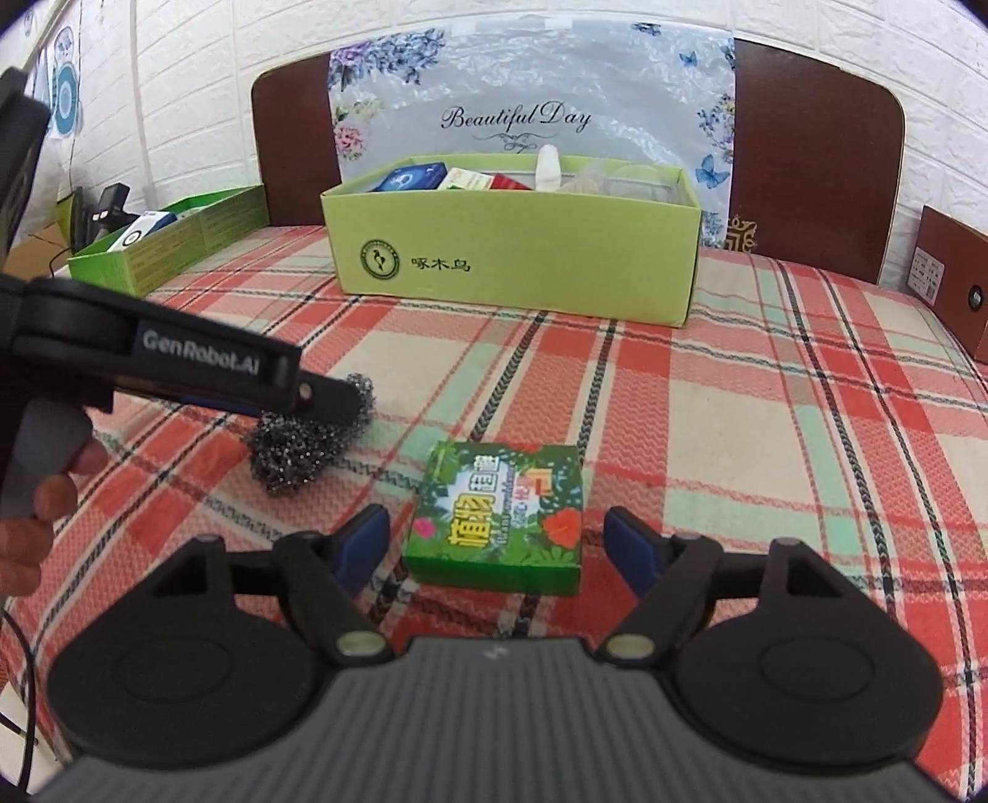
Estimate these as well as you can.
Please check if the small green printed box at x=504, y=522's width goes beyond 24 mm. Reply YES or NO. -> YES
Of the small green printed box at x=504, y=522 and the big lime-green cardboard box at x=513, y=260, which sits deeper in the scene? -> the big lime-green cardboard box
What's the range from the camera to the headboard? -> 339 mm
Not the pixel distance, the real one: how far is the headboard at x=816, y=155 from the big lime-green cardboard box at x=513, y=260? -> 362 mm
